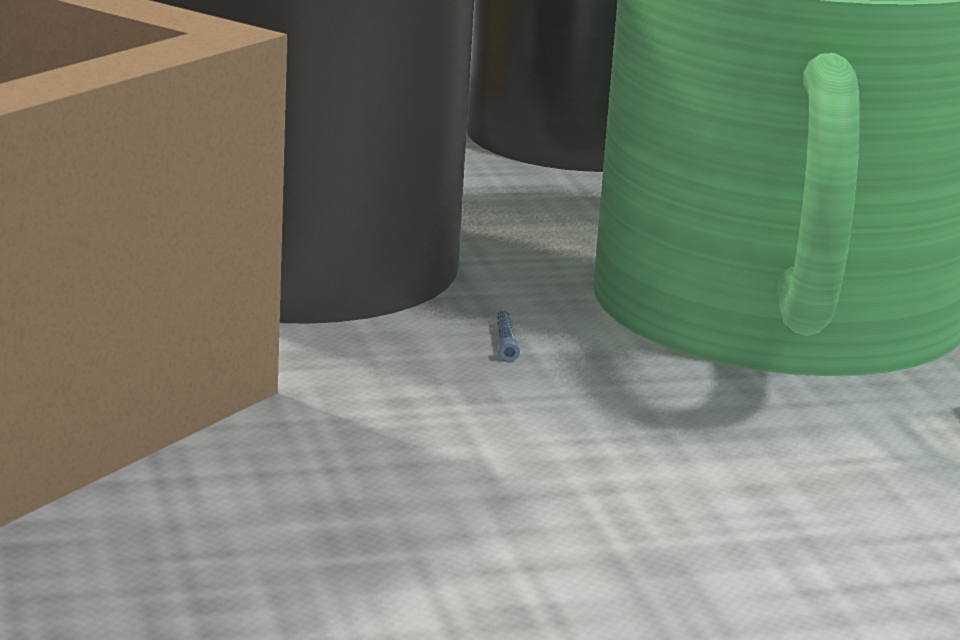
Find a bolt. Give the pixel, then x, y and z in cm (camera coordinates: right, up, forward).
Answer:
[507,338], at (0.6, -0.4, 46.2)

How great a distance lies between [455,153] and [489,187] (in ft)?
0.269

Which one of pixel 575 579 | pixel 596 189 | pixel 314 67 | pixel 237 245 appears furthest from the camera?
pixel 596 189

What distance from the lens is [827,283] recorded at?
1.378 feet

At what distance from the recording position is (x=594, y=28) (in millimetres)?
571

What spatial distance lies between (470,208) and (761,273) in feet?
0.377

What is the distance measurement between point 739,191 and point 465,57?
7.2cm

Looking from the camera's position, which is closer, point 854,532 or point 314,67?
point 854,532

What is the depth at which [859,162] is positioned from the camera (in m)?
0.447

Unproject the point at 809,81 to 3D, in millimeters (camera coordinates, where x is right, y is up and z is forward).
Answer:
(65, 47, 427)

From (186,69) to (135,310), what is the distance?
45mm

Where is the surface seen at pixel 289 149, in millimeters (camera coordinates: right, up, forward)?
(-41, 36, 460)

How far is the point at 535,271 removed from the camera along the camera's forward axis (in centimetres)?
51.4

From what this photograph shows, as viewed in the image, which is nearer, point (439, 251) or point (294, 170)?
point (294, 170)

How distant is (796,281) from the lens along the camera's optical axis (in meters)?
0.424

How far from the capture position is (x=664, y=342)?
47.5cm

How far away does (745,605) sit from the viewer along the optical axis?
0.370 metres

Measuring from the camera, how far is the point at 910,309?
0.466 m
